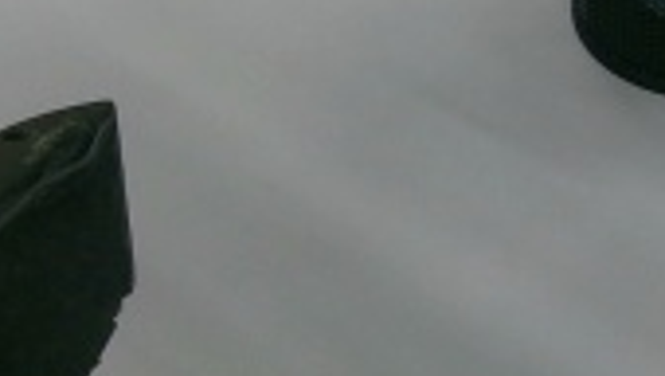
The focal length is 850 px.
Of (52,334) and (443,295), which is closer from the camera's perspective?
(52,334)

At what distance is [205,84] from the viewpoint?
0.304m

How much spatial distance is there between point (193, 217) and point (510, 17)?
5.02 inches

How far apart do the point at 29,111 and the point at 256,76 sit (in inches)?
3.20

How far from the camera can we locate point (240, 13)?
0.323 meters

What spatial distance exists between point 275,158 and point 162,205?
1.48 inches

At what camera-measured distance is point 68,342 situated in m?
0.080

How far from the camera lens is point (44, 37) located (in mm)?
336

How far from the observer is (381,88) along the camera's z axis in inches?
11.30

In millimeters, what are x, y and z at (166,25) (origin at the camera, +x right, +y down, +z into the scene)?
(-62, -62, 327)

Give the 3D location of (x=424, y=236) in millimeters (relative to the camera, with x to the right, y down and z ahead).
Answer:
(28, 14, 250)

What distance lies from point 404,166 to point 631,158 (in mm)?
70

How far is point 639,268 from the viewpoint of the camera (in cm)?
23.0

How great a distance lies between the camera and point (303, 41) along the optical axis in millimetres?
308

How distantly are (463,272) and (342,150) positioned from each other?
5.9cm

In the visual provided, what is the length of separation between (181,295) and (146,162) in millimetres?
54

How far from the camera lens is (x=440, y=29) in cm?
29.8

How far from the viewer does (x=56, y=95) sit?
1.036 feet

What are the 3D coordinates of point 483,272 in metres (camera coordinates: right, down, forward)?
(0.043, 0.023, 0.240)
